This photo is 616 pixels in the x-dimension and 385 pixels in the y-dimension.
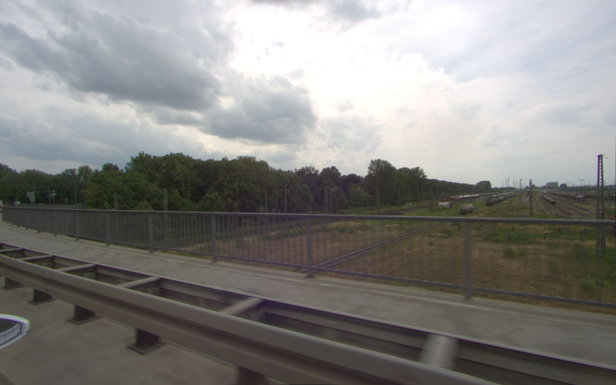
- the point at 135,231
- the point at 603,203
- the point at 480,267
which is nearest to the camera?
the point at 135,231

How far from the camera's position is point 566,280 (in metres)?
33.8

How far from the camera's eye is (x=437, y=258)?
47349 millimetres

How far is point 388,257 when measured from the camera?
48187 millimetres

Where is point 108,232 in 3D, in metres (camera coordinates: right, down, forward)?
(-5.79, 0.96, 9.12)

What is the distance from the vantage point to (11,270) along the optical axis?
13.5 ft

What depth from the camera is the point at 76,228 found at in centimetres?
1064

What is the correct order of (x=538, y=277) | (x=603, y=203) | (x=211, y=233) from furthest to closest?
(x=603, y=203), (x=538, y=277), (x=211, y=233)

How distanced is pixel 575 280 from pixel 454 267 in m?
12.2

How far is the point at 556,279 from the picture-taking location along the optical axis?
34982mm

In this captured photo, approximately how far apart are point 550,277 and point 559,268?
3.66 m

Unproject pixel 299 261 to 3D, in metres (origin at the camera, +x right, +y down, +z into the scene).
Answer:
(-1.26, 8.89, 46.25)

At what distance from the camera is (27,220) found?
1487 centimetres

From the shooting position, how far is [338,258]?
49870 mm

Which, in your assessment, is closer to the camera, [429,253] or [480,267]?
[480,267]

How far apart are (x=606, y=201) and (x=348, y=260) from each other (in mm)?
35903

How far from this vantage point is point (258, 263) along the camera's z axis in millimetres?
45930

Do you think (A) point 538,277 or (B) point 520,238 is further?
(B) point 520,238

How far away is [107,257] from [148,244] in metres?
0.89

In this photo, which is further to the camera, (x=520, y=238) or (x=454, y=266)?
(x=520, y=238)

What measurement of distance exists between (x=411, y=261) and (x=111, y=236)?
139 ft

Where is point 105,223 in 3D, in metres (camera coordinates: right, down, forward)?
(-5.93, 0.70, 9.21)

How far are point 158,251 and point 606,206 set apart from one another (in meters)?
56.6
